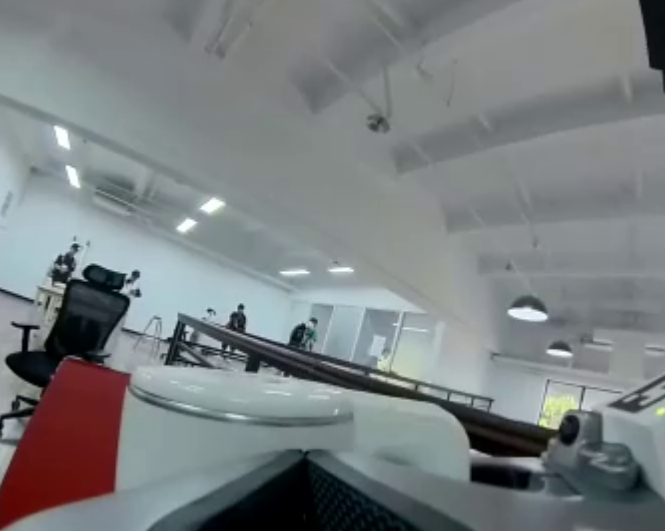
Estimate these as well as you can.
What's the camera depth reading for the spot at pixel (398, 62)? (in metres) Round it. 2.2 meters or so.
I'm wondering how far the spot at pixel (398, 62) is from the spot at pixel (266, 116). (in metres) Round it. Best guess: 1.2 meters.
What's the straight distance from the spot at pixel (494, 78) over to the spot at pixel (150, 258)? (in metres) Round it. Around 5.3 meters.
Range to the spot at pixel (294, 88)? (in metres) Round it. That's 2.8 meters.
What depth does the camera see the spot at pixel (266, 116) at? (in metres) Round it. It's 2.6 meters away.
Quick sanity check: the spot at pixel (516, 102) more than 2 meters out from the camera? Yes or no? yes
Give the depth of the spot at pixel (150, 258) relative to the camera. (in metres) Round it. 4.7 meters from the camera.
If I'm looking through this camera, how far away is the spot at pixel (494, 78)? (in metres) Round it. I'd say 2.3 meters.
